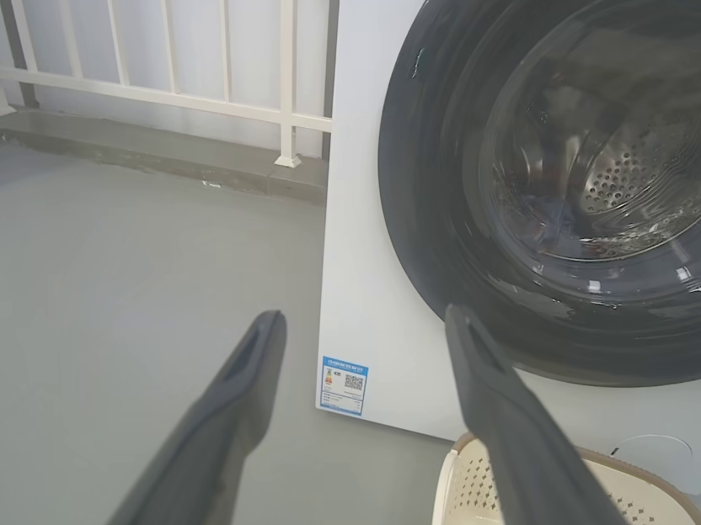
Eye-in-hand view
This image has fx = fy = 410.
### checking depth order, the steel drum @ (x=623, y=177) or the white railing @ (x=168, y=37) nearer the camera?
Going with the steel drum.

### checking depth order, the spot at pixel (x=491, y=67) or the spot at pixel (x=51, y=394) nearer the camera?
Going with the spot at pixel (x=491, y=67).

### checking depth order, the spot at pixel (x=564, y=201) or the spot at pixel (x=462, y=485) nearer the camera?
Going with the spot at pixel (x=564, y=201).

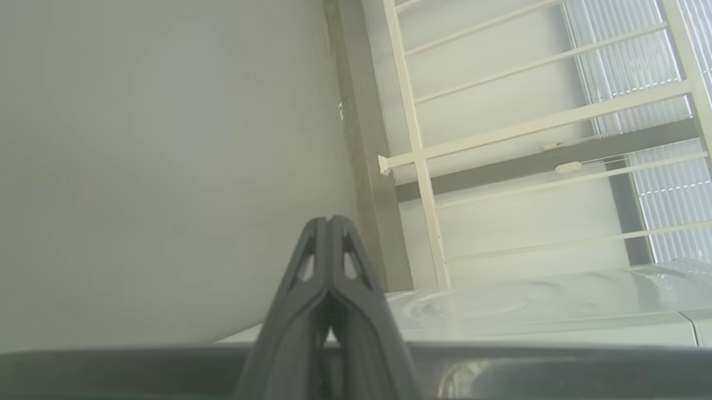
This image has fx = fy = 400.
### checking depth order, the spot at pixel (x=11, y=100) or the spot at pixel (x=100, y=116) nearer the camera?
Going with the spot at pixel (x=11, y=100).

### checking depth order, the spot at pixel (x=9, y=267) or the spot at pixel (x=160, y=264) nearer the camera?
Going with the spot at pixel (x=9, y=267).

